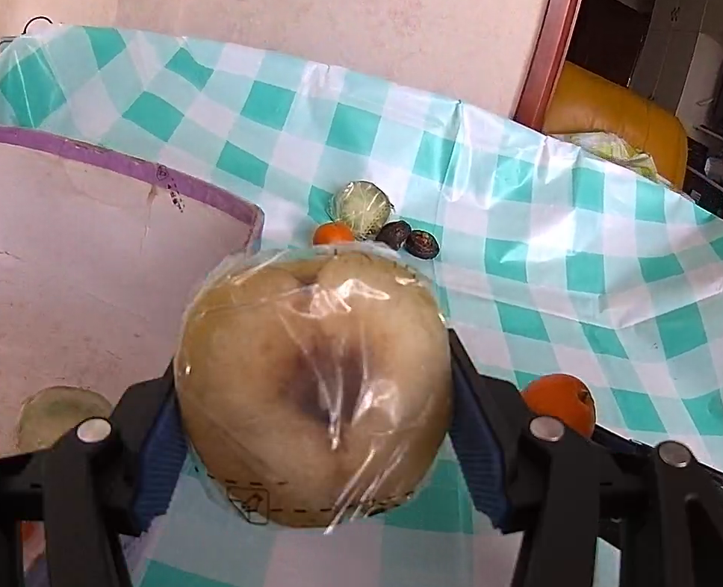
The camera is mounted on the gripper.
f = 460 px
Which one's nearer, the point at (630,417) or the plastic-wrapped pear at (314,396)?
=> the plastic-wrapped pear at (314,396)
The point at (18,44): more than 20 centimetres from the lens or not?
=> yep
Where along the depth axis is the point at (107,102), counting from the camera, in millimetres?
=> 372 millimetres
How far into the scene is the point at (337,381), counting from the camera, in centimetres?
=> 9.1 centimetres
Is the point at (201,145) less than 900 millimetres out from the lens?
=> yep
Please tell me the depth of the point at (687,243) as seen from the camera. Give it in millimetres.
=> 526 millimetres
